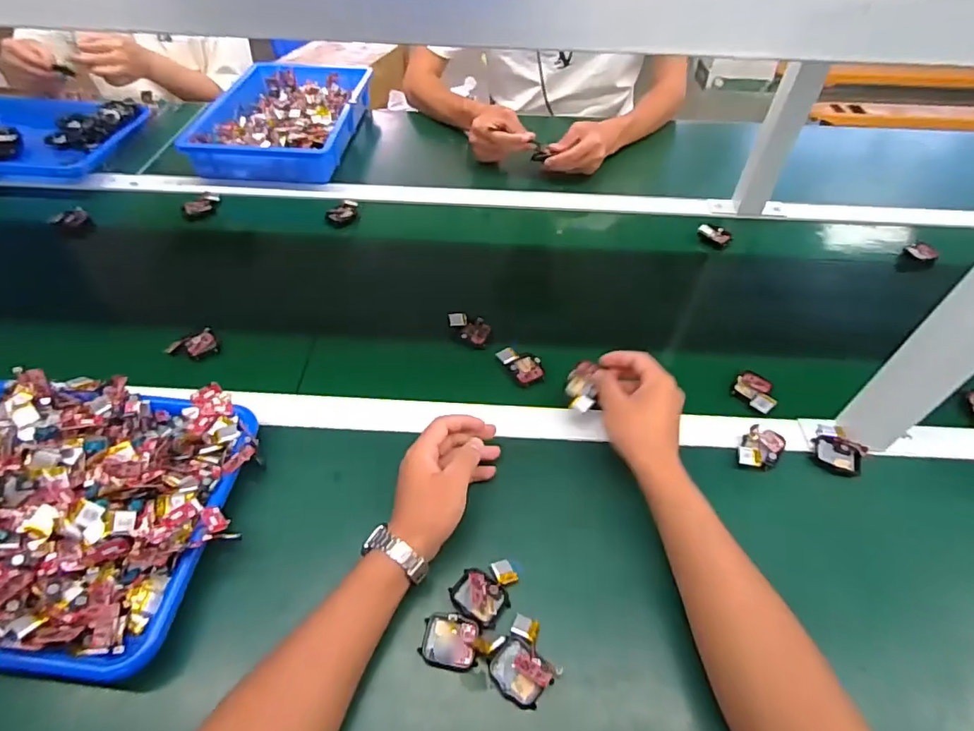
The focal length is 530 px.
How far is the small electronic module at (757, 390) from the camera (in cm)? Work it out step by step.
Opposite edges: (735, 377), (776, 406)
True span: about 5.8 cm
Apparent span = sqrt((776 - 735)^2 + (406 - 377)^2) = 50 px
Distance from the camera = focal length * true span / apparent span = 530 * 5.8 / 50 = 61.5 cm
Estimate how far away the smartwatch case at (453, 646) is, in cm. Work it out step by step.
Opposite edges: (422, 638), (480, 638)
True span: about 4.8 cm
Apparent span = 480 - 422 = 58 px
Distance from the camera = focal length * true span / apparent span = 530 * 4.8 / 58 = 43.9 cm
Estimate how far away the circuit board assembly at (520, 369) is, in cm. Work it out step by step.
Opposite edges: (507, 347), (537, 383)
True span: about 5.6 cm
Apparent span = sqrt((537 - 507)^2 + (383 - 347)^2) = 47 px
Distance from the camera = focal length * true span / apparent span = 530 * 5.6 / 47 = 63.1 cm
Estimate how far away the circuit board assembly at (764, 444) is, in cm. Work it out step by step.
Opposite edges: (737, 447), (785, 446)
True span: about 5.0 cm
Apparent span = sqrt((785 - 737)^2 + (447 - 446)^2) = 48 px
Distance from the camera = focal length * true span / apparent span = 530 * 5.0 / 48 = 55.2 cm
